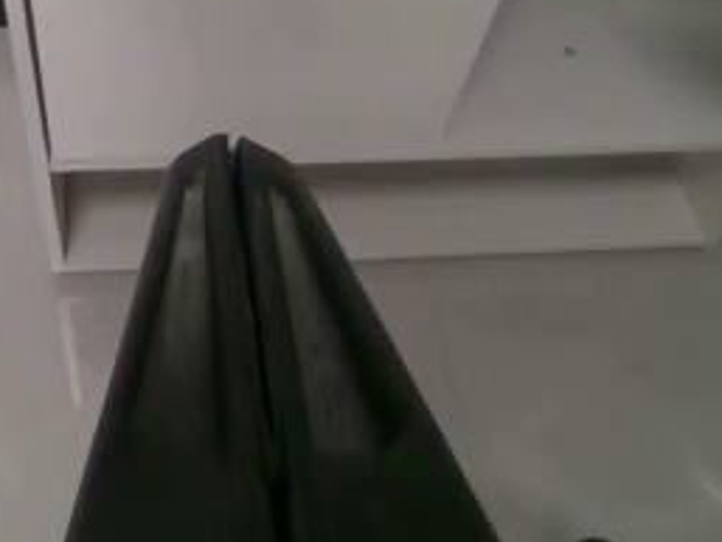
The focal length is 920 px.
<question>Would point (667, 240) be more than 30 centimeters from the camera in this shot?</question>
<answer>Yes.</answer>
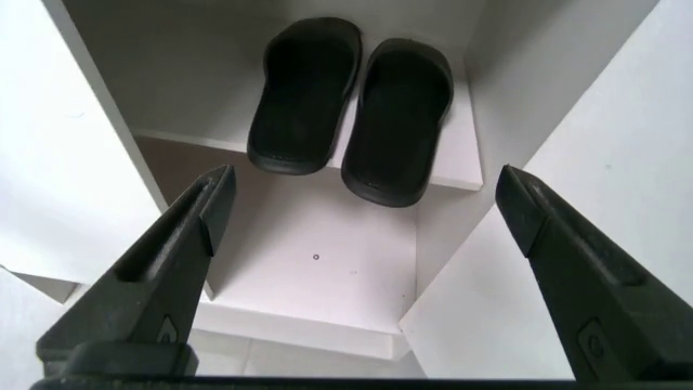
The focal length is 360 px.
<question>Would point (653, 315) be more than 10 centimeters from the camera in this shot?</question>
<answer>No.</answer>
